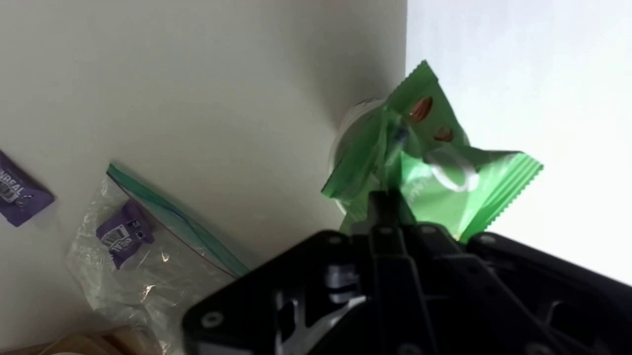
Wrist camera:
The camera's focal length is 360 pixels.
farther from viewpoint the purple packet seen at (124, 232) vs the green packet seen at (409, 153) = the purple packet
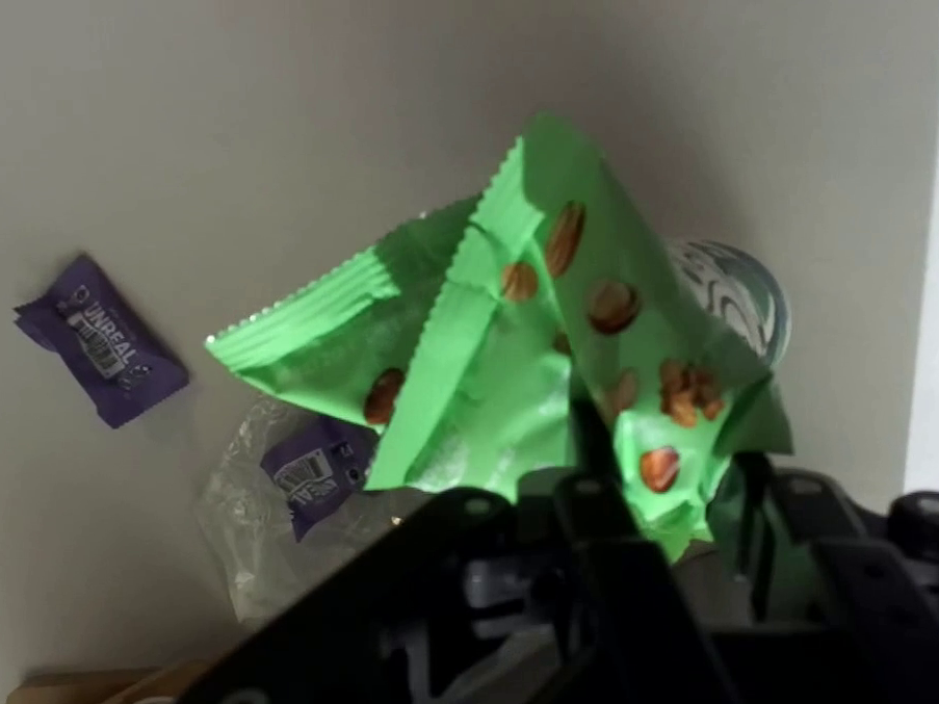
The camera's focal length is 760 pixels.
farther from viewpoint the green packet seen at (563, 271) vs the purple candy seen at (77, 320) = the purple candy
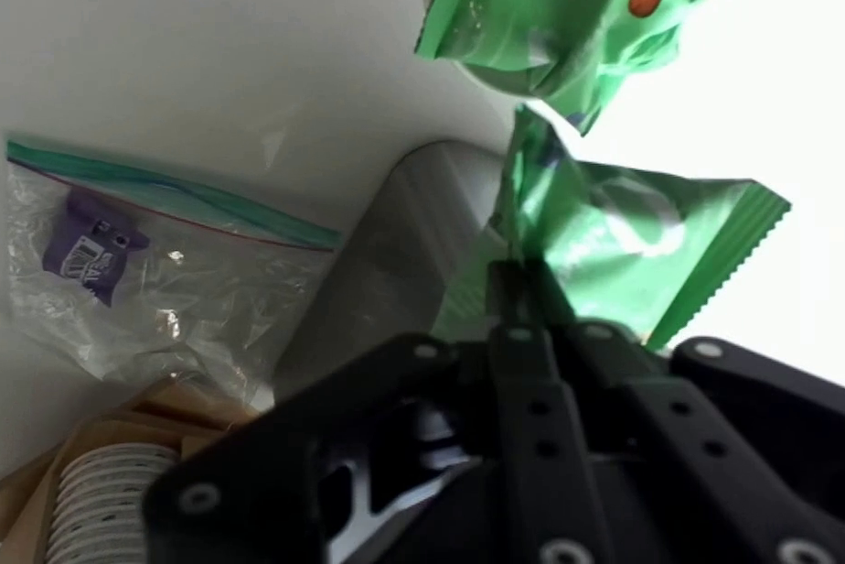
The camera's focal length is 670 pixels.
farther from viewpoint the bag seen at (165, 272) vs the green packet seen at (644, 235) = the bag
